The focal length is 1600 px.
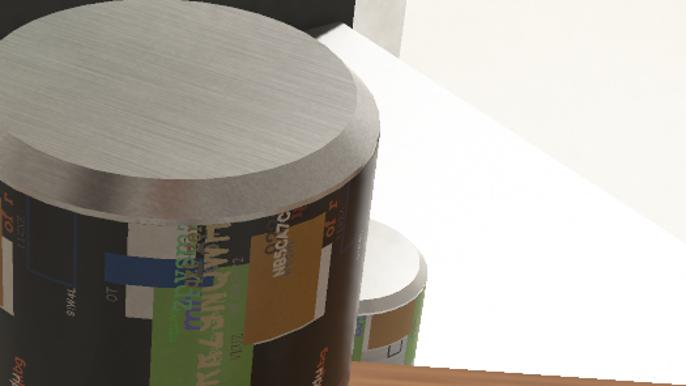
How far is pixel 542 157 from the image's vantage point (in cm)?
99.8

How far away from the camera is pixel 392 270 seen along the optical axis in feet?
2.233

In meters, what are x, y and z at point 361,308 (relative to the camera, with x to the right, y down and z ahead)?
(0.007, 0.047, 0.659)

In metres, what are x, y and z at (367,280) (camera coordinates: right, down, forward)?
(0.010, 0.037, 0.672)

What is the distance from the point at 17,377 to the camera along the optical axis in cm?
24.2

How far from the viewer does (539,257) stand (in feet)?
2.960

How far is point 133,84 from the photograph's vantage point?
0.798ft

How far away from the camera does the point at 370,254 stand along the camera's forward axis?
689 millimetres

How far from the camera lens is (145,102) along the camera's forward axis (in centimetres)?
23.9

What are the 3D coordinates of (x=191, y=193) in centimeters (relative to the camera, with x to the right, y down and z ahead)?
(-2.1, 0.0, 22.1)

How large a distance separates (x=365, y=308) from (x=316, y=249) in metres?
0.427

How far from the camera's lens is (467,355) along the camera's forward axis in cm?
81.9

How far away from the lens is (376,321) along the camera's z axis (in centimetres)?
66.3

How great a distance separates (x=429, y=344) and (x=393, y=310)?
0.531ft
